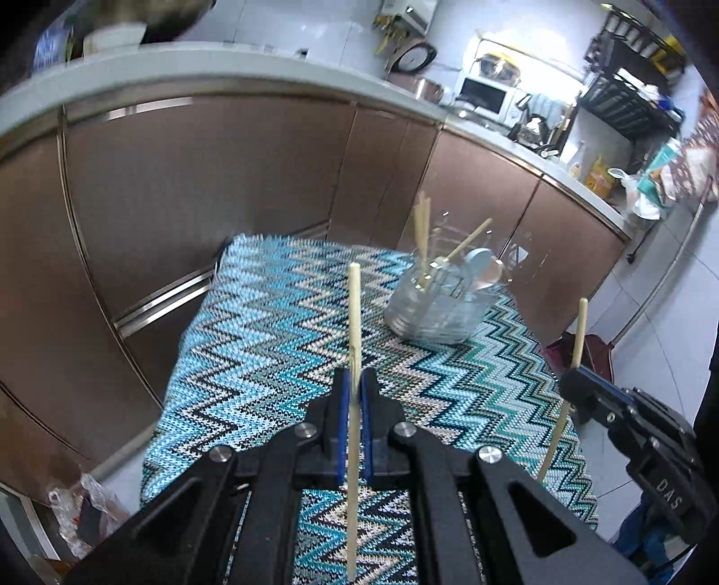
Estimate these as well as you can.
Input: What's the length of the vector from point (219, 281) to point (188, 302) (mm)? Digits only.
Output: 111
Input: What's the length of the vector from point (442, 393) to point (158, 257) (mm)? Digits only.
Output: 463
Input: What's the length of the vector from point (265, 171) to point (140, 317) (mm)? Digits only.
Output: 335
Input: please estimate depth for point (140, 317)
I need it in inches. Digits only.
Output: 14.1
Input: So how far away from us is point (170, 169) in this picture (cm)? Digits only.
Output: 28.2
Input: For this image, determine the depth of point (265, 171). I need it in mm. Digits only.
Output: 435
